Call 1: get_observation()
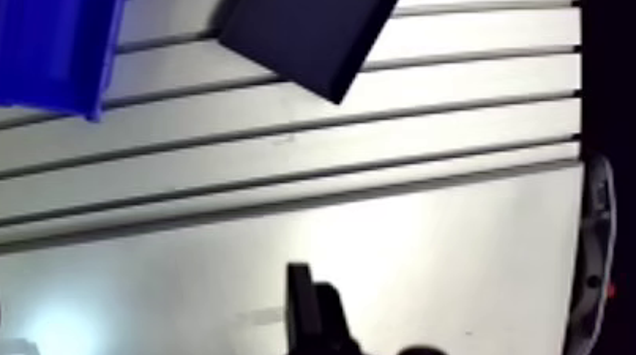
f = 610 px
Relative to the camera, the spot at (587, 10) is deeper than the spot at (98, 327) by 103.4cm.
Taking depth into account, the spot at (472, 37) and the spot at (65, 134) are 41.1cm apart.
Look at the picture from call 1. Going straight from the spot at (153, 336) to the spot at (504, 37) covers 48.4cm.
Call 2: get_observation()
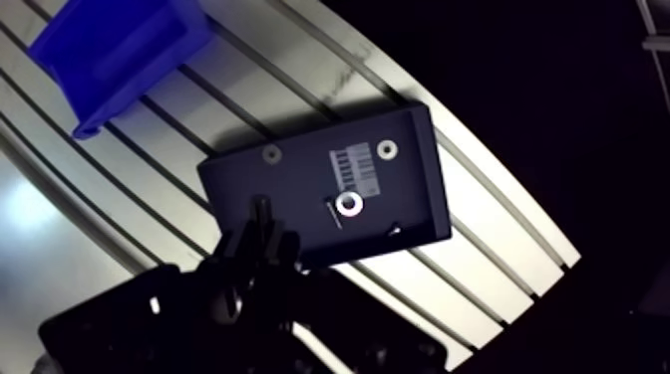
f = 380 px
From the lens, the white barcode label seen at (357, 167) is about 34.5cm away.
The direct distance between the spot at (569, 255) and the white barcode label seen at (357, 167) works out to 26.8cm.
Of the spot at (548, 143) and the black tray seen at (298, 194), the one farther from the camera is the spot at (548, 143).
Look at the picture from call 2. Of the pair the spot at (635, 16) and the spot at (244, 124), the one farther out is the spot at (635, 16).
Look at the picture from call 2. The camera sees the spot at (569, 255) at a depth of 37.5cm.
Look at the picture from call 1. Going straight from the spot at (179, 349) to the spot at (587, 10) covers 155.3cm.
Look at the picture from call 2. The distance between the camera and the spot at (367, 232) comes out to 36.8cm.
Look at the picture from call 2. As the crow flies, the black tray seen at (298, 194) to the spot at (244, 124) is 8.3cm.
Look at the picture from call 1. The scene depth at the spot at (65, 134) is 54.1cm.
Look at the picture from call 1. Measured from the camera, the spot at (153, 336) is 61.4cm away.
